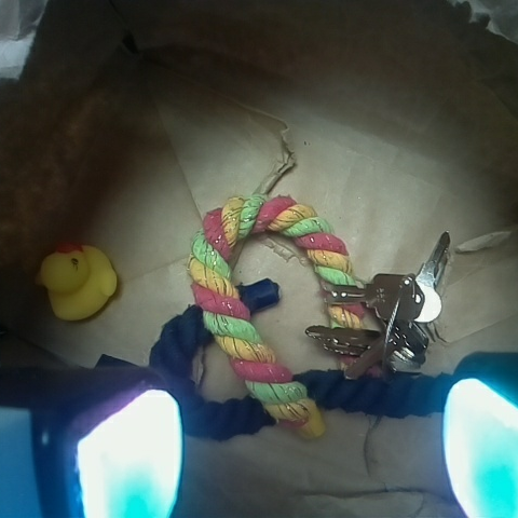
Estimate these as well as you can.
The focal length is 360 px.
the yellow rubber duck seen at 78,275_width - 3 centimeters.
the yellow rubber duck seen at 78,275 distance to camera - 15 centimeters.
